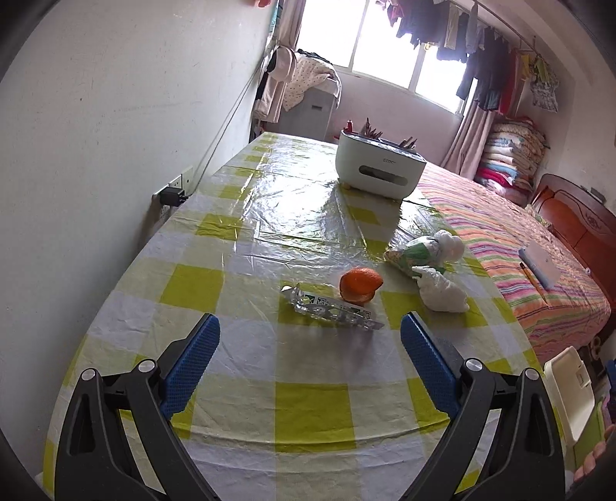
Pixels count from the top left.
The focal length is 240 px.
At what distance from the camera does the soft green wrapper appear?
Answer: 0.285 m.
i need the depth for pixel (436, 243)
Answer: 0.291 m.
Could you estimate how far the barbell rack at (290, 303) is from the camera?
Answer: Not in frame.
